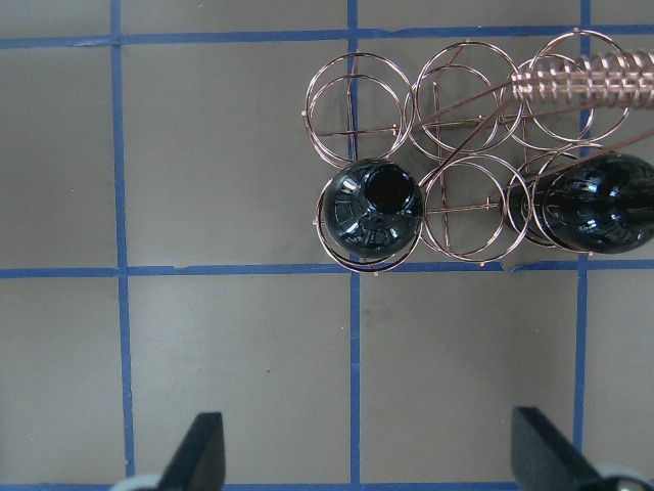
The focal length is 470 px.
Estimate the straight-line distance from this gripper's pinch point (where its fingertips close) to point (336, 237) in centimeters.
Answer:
19.1

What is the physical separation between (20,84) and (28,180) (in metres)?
0.100

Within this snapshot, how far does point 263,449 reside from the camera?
0.511 metres

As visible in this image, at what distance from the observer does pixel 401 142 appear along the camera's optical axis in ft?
1.431

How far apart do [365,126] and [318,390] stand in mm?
283

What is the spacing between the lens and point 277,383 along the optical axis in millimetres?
506

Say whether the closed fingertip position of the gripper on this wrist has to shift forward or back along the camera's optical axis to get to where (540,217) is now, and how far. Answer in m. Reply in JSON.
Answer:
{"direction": "forward", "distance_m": 0.216}

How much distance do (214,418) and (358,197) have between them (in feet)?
0.640

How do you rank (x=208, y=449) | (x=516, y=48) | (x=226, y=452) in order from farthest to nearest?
(x=226, y=452) > (x=516, y=48) > (x=208, y=449)

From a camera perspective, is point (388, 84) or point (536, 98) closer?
point (536, 98)

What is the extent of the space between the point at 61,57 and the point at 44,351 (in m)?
0.310

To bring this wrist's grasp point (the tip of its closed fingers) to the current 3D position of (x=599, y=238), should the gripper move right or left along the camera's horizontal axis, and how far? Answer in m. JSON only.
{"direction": "right", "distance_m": 0.175}

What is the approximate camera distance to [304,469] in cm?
51.2

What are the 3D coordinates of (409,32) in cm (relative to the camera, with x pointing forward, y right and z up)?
(48.1, 7.8, 21.4)

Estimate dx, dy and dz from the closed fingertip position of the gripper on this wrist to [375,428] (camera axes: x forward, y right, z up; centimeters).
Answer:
(34.8, 3.5, -13.9)

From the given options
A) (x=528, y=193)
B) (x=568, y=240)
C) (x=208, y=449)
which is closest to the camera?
(x=208, y=449)

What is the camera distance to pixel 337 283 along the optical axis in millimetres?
498

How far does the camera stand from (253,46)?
483mm

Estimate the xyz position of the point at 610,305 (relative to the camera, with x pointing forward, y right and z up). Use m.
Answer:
(0.496, 0.292, -0.066)

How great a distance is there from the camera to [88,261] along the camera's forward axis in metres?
0.499

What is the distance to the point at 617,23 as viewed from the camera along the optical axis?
0.478 meters

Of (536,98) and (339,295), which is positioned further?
(339,295)

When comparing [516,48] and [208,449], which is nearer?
[208,449]

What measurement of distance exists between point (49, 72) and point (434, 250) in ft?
1.448

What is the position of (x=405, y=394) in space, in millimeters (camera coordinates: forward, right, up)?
(505, 77, -162)

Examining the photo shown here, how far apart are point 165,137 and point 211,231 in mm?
108

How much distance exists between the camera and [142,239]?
49.7 centimetres
